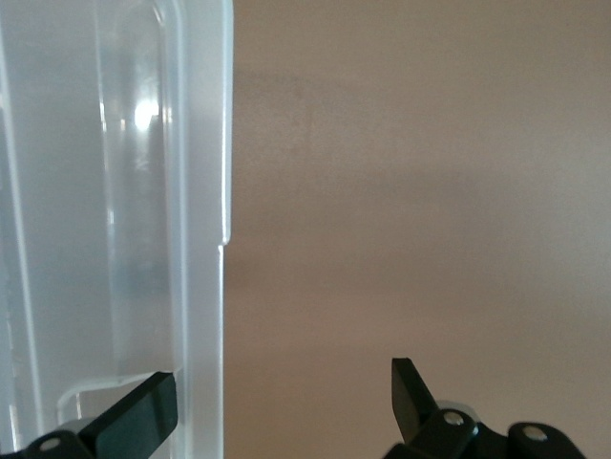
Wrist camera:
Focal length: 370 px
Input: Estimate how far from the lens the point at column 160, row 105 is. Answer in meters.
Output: 0.238 meters
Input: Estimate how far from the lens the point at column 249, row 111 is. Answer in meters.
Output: 0.293 meters
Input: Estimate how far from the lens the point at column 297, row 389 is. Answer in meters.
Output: 0.364 meters
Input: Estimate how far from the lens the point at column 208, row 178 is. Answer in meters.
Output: 0.168 meters
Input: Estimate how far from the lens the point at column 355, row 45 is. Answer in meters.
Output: 0.308 meters
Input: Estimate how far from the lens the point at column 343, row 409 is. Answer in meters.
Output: 0.388 meters
